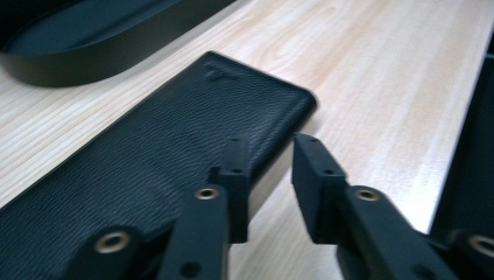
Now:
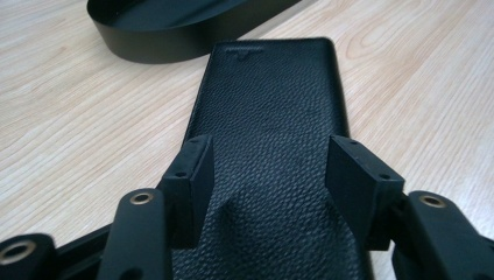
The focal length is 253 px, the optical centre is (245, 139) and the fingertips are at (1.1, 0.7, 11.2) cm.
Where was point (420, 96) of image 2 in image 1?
[323, 108]
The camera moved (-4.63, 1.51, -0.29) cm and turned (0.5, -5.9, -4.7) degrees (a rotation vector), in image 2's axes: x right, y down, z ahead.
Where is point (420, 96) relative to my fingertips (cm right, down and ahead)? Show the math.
Match in image 1: (323, 108)
Lens distortion: small
Without the rotation = (323, 108) rotated by (-0.5, 5.9, 4.7) degrees = (355, 117)
Shift in x = 355 − 420 = -65 px
Pixels from centre = 355 − 245 = 110 px
Depth = (focal length × move right − pixels from centre × move ahead) / shift = (253 × (-4.63) − 110 × (-0.29)) / (-65) = (-1171.39 − (-31.9)) / (-65) = -1139.49 / (-65) = 17.5 cm
Right of the camera = (x − centre x) × depth / focal length = (420 − 245) × 17.5 / 253 = 12.1 cm
Down from the camera = (y − centre y) × depth / focal length = (96 − 139) × 17.5 / 253 = -3.0 cm
Offset = (right, down, depth) − fingertips = (12.1, -3.0, 17.5) − (1.1, 0.7, 11.2) = (11.0, -3.7, 6.3) cm
If I closed now, would that point be between the fingertips? no
